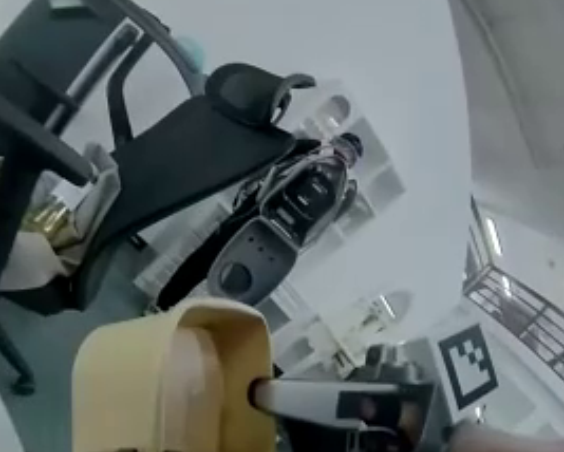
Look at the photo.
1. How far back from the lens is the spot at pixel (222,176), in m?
About 0.607 m.
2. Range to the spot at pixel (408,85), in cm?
About 266.5 cm.
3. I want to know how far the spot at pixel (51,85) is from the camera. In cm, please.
About 72.4 cm.
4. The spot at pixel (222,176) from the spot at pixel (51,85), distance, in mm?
About 599 mm.
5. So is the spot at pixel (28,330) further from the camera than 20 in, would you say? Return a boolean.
True
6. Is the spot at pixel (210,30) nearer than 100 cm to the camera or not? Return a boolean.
False
